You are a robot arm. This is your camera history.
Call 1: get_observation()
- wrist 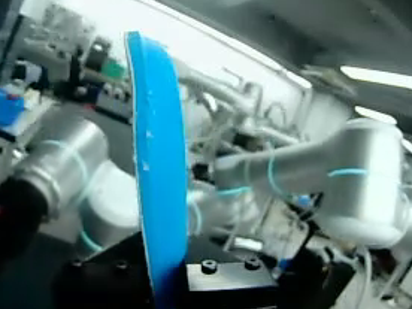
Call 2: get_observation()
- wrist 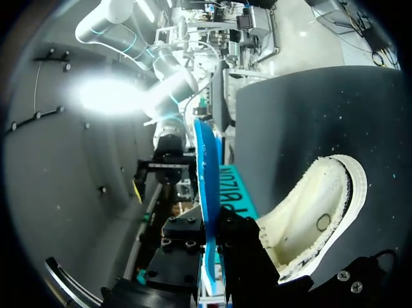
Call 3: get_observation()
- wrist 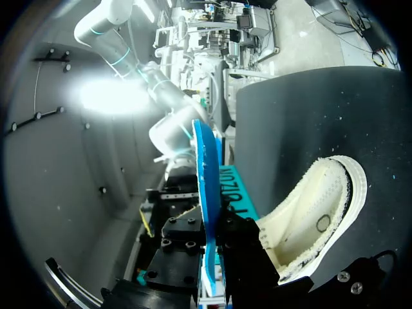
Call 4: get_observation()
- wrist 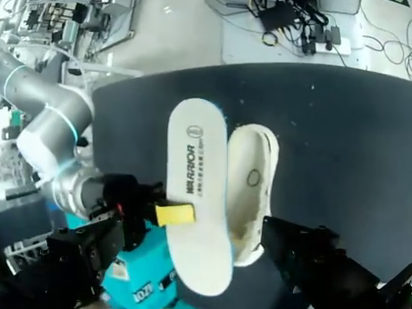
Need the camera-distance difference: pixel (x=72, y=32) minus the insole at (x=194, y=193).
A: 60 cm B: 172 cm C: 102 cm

B

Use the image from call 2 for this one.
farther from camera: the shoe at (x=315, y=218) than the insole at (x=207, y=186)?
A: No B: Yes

B

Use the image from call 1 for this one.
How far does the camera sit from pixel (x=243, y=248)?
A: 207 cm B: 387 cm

A

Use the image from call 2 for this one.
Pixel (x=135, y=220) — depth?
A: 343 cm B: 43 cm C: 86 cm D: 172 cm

A

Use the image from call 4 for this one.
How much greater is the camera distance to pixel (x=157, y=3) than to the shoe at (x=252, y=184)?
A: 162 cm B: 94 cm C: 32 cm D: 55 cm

B

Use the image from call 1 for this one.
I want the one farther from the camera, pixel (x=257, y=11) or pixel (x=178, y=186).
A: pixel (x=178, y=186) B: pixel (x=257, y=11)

B

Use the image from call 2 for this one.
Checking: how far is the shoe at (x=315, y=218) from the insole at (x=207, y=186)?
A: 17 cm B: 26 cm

A

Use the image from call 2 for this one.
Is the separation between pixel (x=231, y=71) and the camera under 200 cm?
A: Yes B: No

A

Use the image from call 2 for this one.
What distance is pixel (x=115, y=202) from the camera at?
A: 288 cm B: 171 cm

A

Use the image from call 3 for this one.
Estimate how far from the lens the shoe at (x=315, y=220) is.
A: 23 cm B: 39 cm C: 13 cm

C

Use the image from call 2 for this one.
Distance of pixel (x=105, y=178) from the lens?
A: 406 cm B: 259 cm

B

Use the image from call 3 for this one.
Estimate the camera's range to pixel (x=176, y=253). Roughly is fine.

6 cm

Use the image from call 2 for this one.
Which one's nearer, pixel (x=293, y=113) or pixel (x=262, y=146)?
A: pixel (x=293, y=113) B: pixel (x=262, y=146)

A

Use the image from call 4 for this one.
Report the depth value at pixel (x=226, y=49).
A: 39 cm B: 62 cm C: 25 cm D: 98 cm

D

